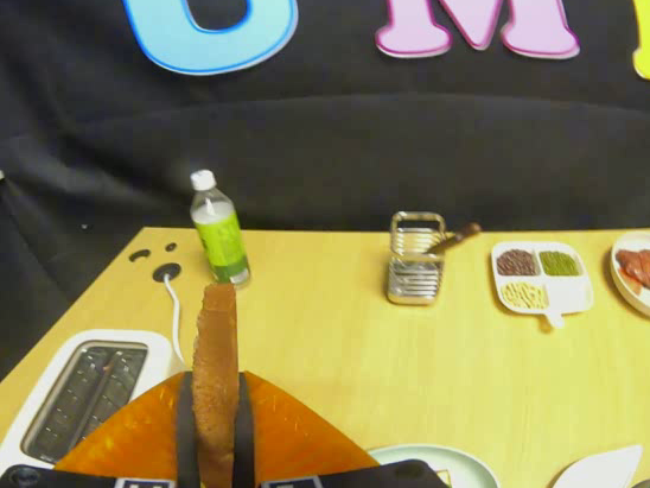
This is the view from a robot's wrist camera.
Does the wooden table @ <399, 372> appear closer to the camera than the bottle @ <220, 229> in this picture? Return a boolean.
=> True
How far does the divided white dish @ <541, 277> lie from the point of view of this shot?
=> Around 502 mm.
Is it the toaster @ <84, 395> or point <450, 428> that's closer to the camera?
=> Should be the toaster @ <84, 395>.
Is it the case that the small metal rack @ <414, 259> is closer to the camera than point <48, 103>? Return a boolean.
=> True
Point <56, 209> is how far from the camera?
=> I'd say 781 mm.
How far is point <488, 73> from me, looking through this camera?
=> It's roughly 525 mm from the lens.
